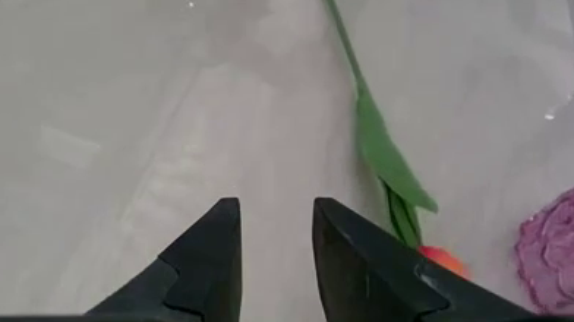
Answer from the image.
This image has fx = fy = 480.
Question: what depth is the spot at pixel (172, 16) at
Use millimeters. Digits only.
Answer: 272

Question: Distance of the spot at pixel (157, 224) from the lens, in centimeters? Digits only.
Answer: 20.4

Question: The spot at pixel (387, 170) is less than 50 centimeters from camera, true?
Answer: yes

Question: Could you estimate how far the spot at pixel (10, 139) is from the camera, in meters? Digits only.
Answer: 0.206

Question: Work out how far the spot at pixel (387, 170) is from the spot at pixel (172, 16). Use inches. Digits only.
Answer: 6.0

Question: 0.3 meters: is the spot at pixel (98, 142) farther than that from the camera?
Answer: no

